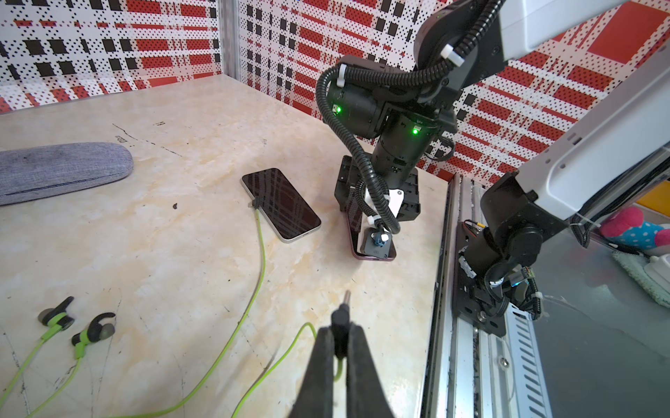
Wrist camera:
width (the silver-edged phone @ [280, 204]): 73 mm
